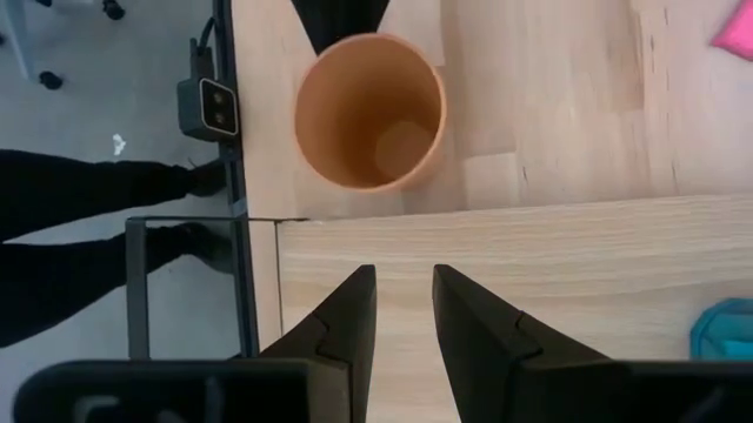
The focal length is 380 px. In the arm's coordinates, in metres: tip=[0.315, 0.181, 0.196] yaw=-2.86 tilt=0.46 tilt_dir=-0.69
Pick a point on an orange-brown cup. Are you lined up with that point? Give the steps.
Orange-brown cup: pixel (367, 160)
Spot straight below the gripper: (453, 244)
Offset right in the image ~ -0.071 m
Offset up in the image ~ 0.065 m
Image right, in the arm's axes = (cos(yaw), sin(yaw)) = (cos(-2.86), sin(-2.86)) = (-0.961, -0.278)
Image up, in the arm's axes = (-sin(yaw), cos(yaw)) = (0.278, -0.961)
Move = offset right * image right + offset up * image up = -0.071 * (-0.961, -0.278) + 0.065 * (0.278, -0.961) = (0.086, -0.043) m
Goal = tip + move = (0.315, 0.181) + (0.086, -0.043) = (0.401, 0.138) m
Distance to move = sqrt(0.086**2 + (-0.043)**2) = 0.096 m
Lined up (within 0.02 m)? 0.096 >= 0.02, so no
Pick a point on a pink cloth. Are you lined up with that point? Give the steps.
Pink cloth: pixel (733, 40)
Spot straight below the gripper: (453, 244)
Offset right in the image ~ 0.188 m
Offset up in the image ~ 0.143 m
Image right, in the arm's axes = (cos(yaw), sin(yaw)) = (cos(-2.86), sin(-2.86)) = (-0.961, -0.278)
Image up, in the arm's axes = (-sin(yaw), cos(yaw)) = (0.278, -0.961)
Move = offset right * image right + offset up * image up = 0.188 * (-0.961, -0.278) + 0.143 * (0.278, -0.961) = (-0.141, -0.190) m
Goal = tip + move = (0.315, 0.181) + (-0.141, -0.190) = (0.174, -0.009) m
Distance to move = sqrt((-0.141)**2 + (-0.190)**2) = 0.237 m
Lined up (within 0.02 m)? 0.237 >= 0.02, so no
